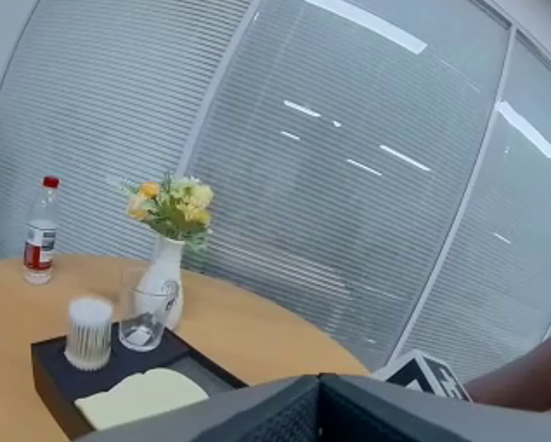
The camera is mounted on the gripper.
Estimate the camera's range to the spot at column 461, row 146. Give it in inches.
The depth is 36.7 in.

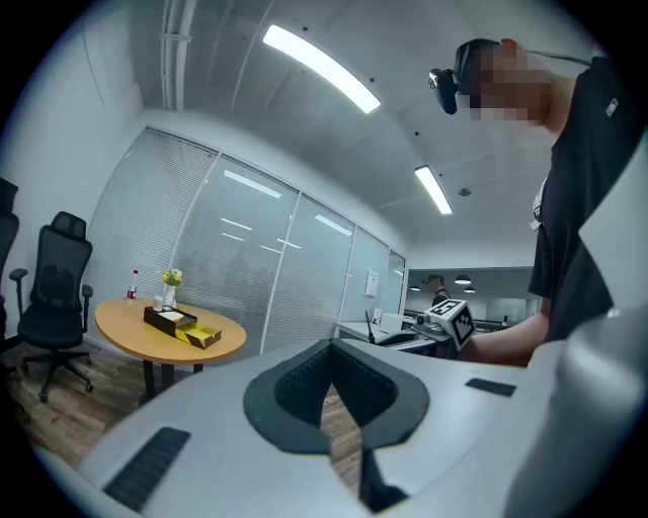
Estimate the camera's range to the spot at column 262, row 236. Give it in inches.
The depth is 65.5 in.

